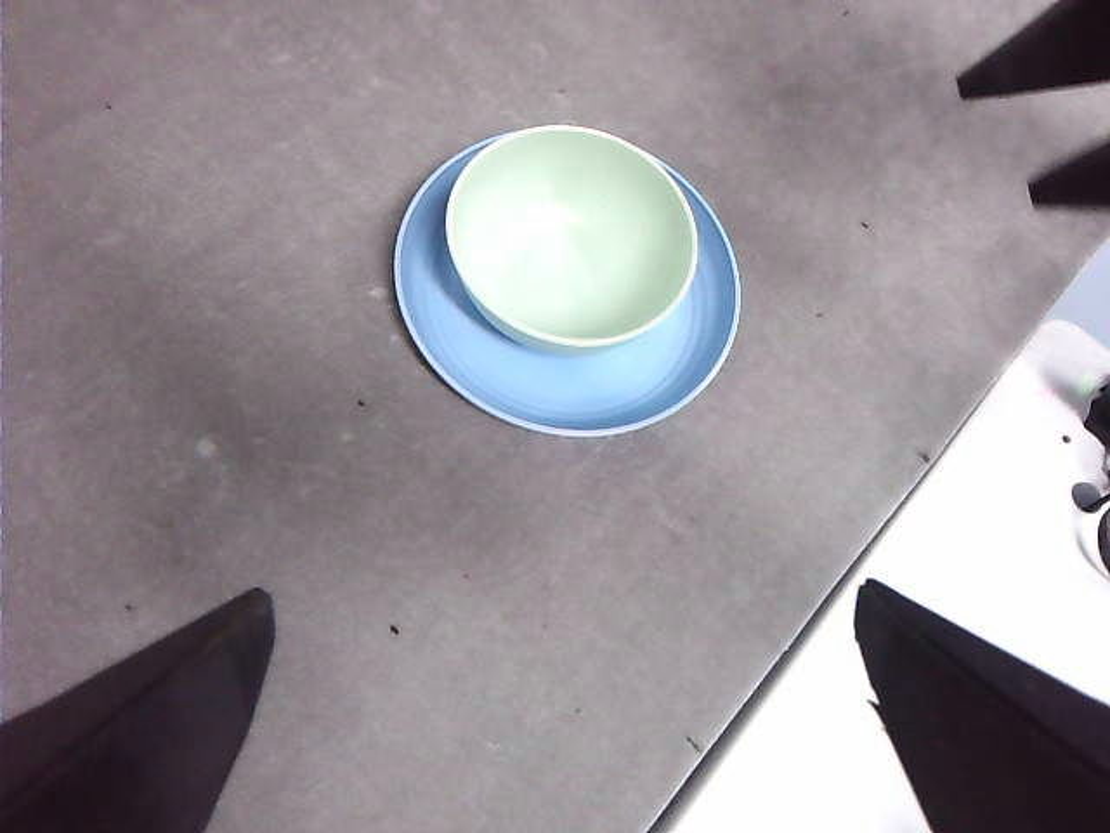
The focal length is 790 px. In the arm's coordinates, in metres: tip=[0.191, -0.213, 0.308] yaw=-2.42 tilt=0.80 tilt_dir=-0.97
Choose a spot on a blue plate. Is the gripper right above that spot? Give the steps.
Blue plate: at (685, 356)
Spot straight below the gripper: (501, 729)
Gap right in the image ≈ 0.101 m
Gap up in the image ≈ 0.203 m
Image right, in the arm's axes = (cos(yaw), sin(yaw)) = (cos(-2.42), sin(-2.42)) = (-0.751, -0.661)
Image up, in the arm's axes = (-sin(yaw), cos(yaw)) = (0.661, -0.751)
Move = gap right × image right + gap up × image up = 0.101 × (-0.751, -0.661) + 0.203 × (0.661, -0.751) = (0.058, -0.219) m
Target = tip + move = (0.191, -0.213) + (0.058, -0.219) = (0.249, -0.432) m
Distance to move = √(0.058² + (-0.219)²) = 0.227 m
Lined up (within 0.02 m)? 0.227 ≥ 0.02, so no
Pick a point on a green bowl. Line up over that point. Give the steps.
Green bowl: at (571, 235)
Spot straight below the gripper: (501, 729)
Gap right in the image ≈ 0.034 m
Gap up in the image ≈ 0.282 m
Image right, in the arm's axes = (cos(yaw), sin(yaw)) = (cos(-2.42), sin(-2.42)) = (-0.751, -0.661)
Image up, in the arm's axes = (-sin(yaw), cos(yaw)) = (0.661, -0.751)
Move = gap right × image right + gap up × image up = 0.034 × (-0.751, -0.661) + 0.282 × (0.661, -0.751) = (0.161, -0.234) m
Target = tip + move = (0.191, -0.213) + (0.161, -0.234) = (0.352, -0.447) m
Distance to move = √(0.161² + (-0.234)²) = 0.284 m
Lined up to begin with (within 0.02 m)? 0.284 ≥ 0.02, so no
